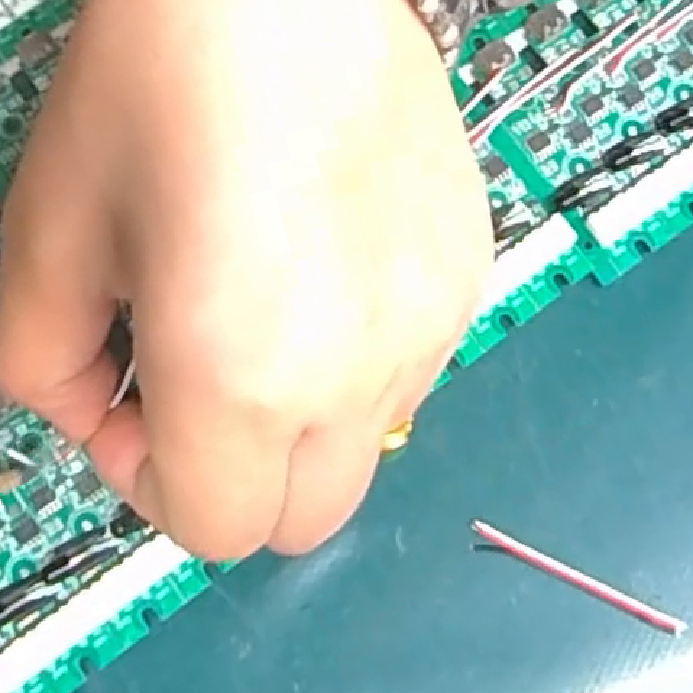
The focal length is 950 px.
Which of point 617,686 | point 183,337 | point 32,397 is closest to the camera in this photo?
point 183,337

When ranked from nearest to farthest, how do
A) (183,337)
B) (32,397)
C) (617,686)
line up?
(183,337)
(32,397)
(617,686)

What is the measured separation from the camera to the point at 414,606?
8.25 inches

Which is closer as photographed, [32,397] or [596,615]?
[32,397]

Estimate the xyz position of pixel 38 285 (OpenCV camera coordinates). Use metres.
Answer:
(-0.054, -0.011, 0.168)

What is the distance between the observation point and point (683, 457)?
21.4cm

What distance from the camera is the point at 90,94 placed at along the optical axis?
0.490 feet

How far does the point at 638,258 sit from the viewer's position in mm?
219

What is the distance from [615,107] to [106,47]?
12.9 cm

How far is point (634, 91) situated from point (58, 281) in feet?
0.466

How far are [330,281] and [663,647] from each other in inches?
4.67

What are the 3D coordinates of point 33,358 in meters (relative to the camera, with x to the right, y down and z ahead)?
(-0.058, 0.002, 0.178)

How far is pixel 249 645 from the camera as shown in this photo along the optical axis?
0.209 metres

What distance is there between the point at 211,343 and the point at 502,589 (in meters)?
0.103

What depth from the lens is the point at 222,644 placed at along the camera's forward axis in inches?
8.22

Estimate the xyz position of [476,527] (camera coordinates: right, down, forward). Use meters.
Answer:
(0.029, 0.040, 0.212)

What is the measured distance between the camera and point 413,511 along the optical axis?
0.702 feet

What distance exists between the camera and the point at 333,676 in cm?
20.7

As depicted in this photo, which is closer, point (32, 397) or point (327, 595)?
point (32, 397)

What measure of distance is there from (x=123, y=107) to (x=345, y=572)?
0.114 meters

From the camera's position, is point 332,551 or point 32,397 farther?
point 332,551

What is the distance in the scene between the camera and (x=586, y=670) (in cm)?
20.6

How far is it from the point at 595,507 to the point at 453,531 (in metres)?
0.032
